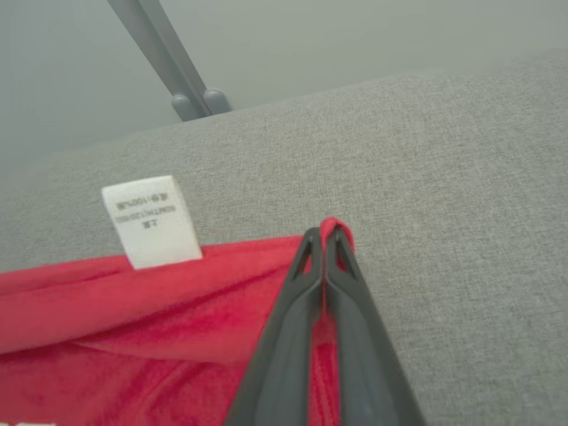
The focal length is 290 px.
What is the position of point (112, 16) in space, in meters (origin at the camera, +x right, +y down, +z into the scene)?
(-0.270, -0.309, 0.475)

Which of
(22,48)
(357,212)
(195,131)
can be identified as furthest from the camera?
(22,48)

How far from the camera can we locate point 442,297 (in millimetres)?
136

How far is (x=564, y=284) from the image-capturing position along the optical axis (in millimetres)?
125

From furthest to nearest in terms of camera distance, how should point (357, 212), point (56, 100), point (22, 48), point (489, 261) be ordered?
point (56, 100) > point (22, 48) > point (357, 212) > point (489, 261)

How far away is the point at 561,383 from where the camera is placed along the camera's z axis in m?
0.11

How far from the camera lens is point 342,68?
51.9cm

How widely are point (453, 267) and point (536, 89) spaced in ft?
0.57

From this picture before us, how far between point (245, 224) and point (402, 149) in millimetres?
118

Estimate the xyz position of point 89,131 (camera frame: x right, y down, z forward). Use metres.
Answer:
(-0.421, -0.177, 0.669)

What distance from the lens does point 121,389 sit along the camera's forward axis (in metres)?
0.14

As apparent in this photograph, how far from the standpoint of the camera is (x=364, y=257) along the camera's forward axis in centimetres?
15.8

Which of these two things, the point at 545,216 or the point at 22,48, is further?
the point at 22,48

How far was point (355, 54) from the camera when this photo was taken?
0.50 meters

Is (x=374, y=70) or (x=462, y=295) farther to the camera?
(x=374, y=70)

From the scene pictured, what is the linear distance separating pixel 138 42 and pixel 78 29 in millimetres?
92

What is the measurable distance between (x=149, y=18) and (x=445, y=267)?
1.816 ft

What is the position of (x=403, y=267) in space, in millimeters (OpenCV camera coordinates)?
(64, 29, 150)

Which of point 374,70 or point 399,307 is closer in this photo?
point 399,307

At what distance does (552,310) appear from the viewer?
12.1 cm

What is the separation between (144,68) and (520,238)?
24.27 inches

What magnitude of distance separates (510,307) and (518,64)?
222mm

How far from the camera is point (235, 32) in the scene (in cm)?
48.0
